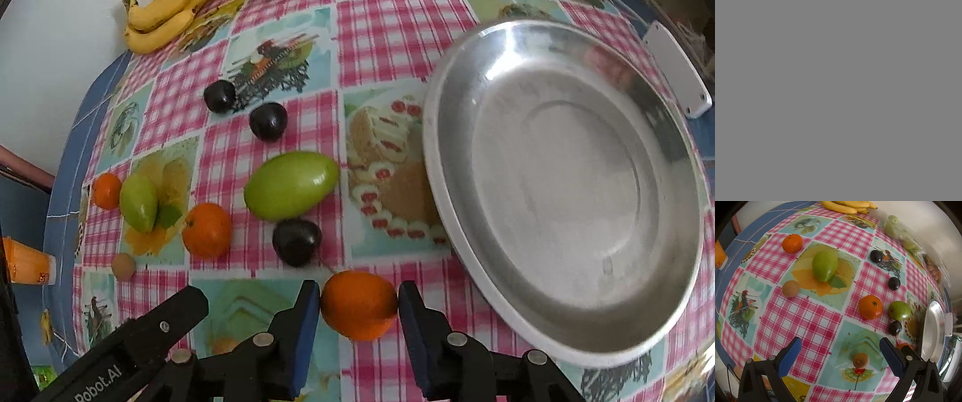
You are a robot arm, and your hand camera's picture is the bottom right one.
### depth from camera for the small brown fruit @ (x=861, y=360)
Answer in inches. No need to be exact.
5 inches.

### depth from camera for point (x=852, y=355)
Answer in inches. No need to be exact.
5 inches.

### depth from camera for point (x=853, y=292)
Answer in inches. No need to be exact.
6 inches.

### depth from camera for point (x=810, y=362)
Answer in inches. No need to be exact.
5 inches.

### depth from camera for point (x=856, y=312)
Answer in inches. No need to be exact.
6 inches.

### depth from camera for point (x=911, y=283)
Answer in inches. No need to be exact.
8 inches.

